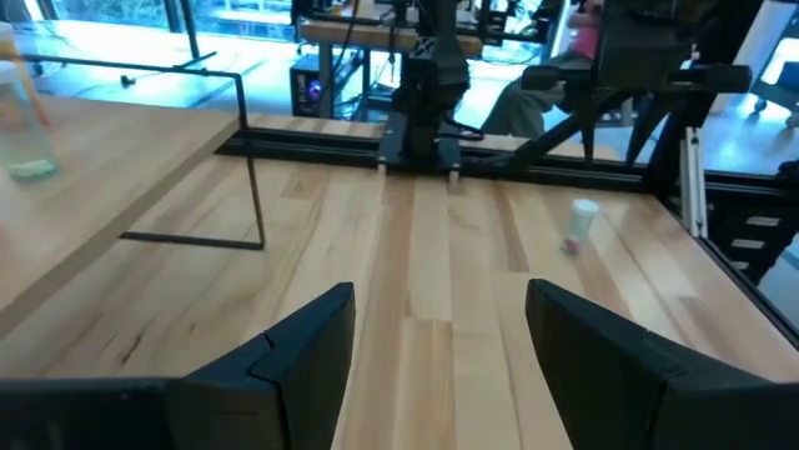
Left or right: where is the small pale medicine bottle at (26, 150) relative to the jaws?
Left
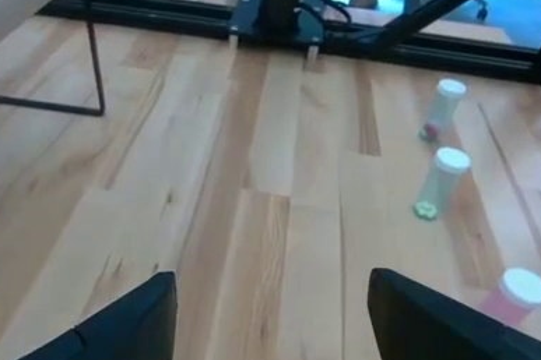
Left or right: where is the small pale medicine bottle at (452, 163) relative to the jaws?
Right
